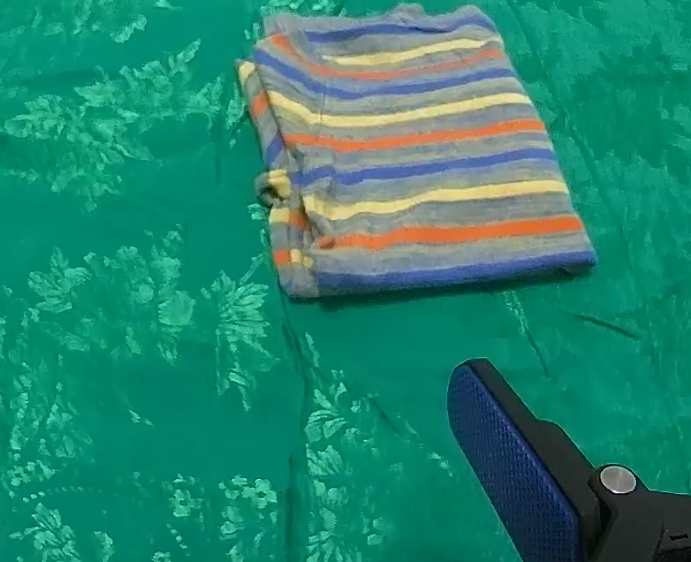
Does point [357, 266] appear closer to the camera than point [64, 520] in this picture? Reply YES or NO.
NO.

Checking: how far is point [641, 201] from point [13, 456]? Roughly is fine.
45cm.

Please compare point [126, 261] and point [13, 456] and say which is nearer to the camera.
Point [13, 456].

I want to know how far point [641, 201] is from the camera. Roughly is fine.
37cm.

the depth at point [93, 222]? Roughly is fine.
33cm.

